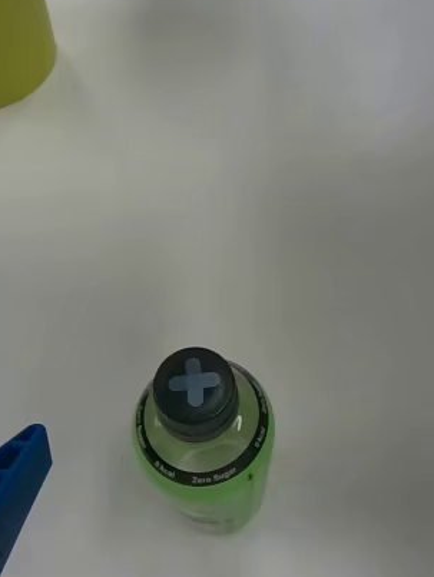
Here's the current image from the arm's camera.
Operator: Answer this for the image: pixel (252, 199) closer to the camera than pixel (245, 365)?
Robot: nope
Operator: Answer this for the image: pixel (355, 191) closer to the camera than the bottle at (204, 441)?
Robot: nope
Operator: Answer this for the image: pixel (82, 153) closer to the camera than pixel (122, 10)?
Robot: yep
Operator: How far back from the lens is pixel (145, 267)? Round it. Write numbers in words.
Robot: nineteen inches
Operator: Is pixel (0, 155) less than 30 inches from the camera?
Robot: yep
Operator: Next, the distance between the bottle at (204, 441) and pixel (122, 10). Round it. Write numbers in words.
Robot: twenty-three inches
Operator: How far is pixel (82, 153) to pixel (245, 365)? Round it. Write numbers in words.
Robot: ten inches
